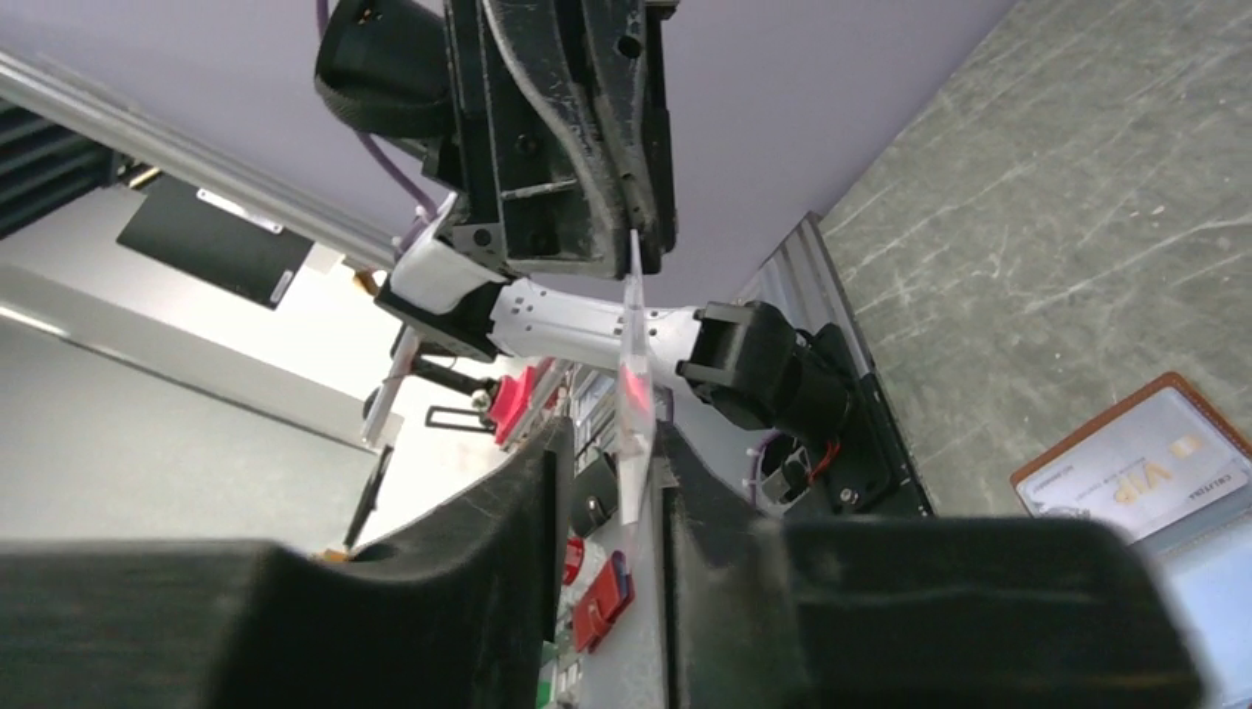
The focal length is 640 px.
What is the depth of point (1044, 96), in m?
0.506
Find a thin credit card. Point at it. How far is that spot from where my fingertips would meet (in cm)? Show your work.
Where the fingertips would meet: pixel (612, 432), depth: about 14.9 cm
Thin credit card: pixel (1153, 461), depth: about 31.5 cm
Forward = object depth - fingertip depth = 31.5 - 14.9 = 16.6 cm
Right of the fingertips: about 26.2 cm
Down from the fingertips: about 3.6 cm
Total distance = sqrt(forward^2 + right^2 + down^2) = sqrt(16.6^2 + 26.2^2 + 3.6^2) = 31.2 cm
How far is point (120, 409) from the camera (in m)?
2.868
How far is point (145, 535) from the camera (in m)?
2.623
